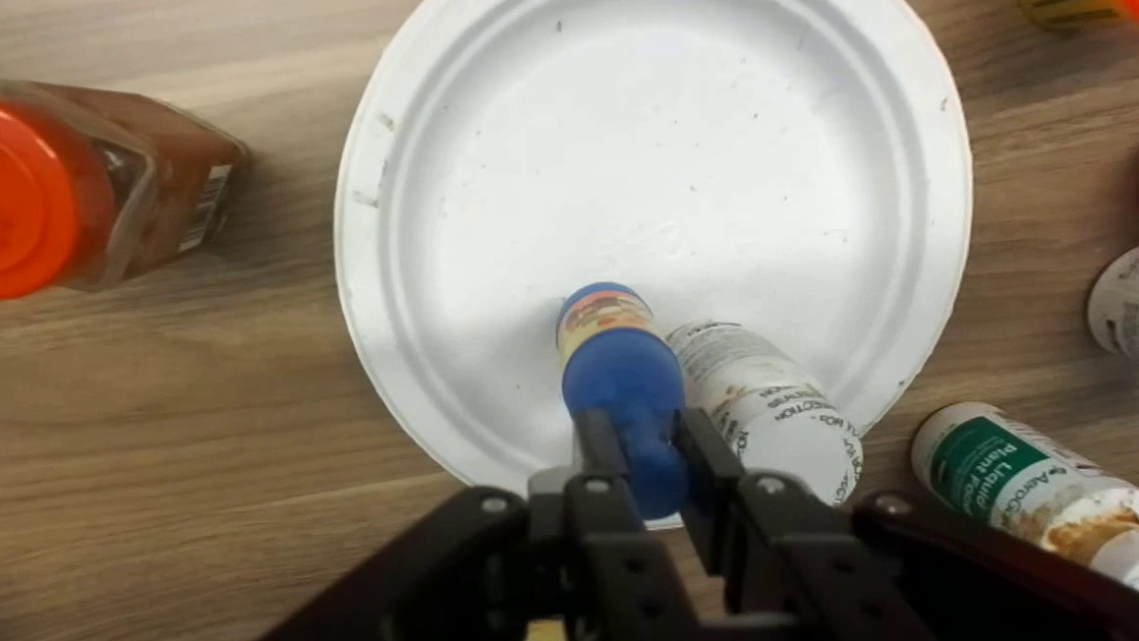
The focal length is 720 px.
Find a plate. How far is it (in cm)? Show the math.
Position in the image: (667, 147)
Endpoints: (334, 246), (969, 246)
Size in pixels = 969 - 334 = 635 px
Real size ~ 21.7 cm
Distance = focal length * real size / size in pixels = 720 * 21.7 / 635 = 24.6 cm
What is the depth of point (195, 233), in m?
0.232
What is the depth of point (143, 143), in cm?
18.2
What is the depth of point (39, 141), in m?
0.149
